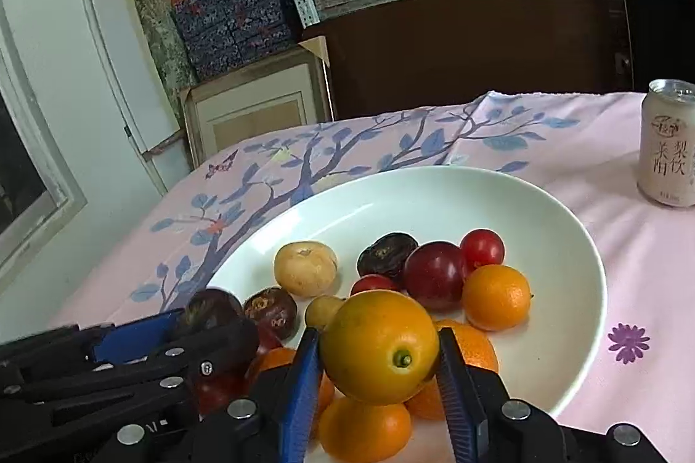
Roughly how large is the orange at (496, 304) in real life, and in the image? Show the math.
Real size ~ 3.4 cm
Edge pixels: (496, 265), (496, 330)
Size in pixels = 330 - 265 = 65 px
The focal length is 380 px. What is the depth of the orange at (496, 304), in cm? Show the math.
Depth = focal length * real size / size in pixels = 380 * 3.4 / 65 = 19.9 cm
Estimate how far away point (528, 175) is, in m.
0.316
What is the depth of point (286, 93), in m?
1.110
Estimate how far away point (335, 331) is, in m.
0.105
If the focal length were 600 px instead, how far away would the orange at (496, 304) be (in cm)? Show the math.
Depth = focal length * real size / size in pixels = 600 * 3.4 / 65 = 31.4 cm
